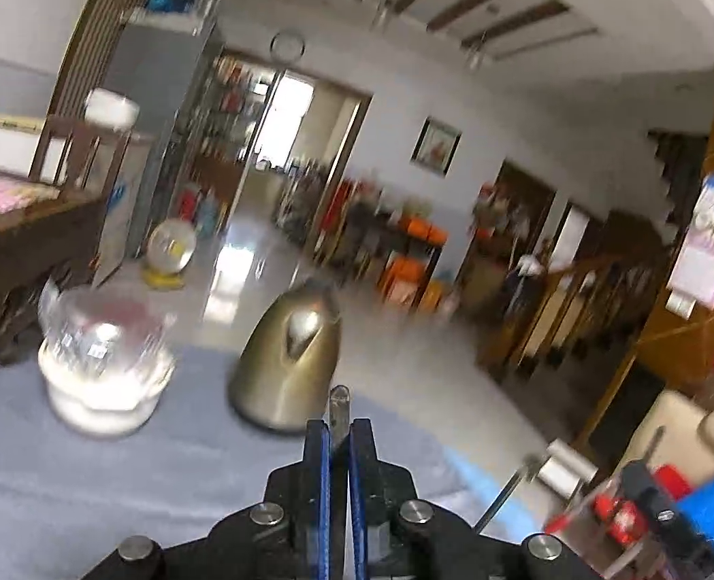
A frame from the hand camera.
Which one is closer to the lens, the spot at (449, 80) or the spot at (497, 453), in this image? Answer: I'd say the spot at (497, 453).
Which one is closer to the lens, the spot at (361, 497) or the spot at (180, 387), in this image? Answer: I'd say the spot at (361, 497).
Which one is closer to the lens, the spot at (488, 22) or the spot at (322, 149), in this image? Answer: I'd say the spot at (488, 22).
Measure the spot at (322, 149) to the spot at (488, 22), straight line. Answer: Close to 2.38 m.
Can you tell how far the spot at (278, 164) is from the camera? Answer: The spot at (278, 164) sits about 4.58 m away.
